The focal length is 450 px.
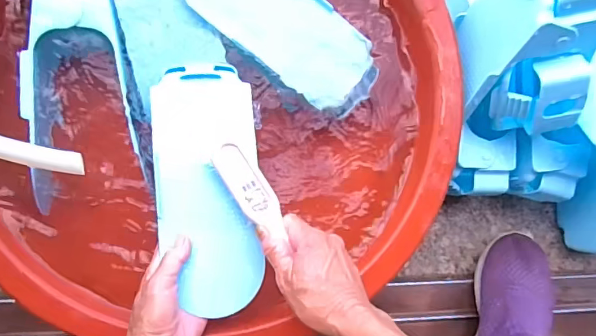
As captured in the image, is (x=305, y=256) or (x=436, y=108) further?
(x=436, y=108)

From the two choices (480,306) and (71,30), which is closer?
(71,30)

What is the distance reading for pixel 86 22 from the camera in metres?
0.471

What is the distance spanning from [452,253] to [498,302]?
9.2 centimetres

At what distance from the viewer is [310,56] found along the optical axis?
20.03 inches

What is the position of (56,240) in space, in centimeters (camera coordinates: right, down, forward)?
(-24.8, 7.5, 44.9)

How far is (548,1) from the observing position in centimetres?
40.6

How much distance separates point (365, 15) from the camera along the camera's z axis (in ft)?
1.708

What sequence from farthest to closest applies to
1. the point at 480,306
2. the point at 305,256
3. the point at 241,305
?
the point at 480,306
the point at 241,305
the point at 305,256

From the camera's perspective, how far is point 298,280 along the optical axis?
1.214 ft

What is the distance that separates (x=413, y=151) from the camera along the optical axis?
503mm

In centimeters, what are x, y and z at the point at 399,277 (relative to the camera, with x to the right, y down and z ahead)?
(13.7, 14.8, 61.0)

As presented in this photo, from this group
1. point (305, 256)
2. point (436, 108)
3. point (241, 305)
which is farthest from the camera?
point (436, 108)

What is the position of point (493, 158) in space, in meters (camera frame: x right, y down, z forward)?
(0.227, -0.011, 0.531)

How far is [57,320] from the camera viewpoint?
1.368 feet

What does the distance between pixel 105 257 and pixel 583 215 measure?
593 mm

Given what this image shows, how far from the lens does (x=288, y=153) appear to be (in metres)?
0.489

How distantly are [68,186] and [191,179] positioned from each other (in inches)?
5.43

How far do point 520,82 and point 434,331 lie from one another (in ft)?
1.293

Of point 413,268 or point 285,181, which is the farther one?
point 413,268

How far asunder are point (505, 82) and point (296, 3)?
236 mm

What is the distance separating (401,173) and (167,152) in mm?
252

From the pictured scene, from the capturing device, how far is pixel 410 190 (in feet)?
1.619
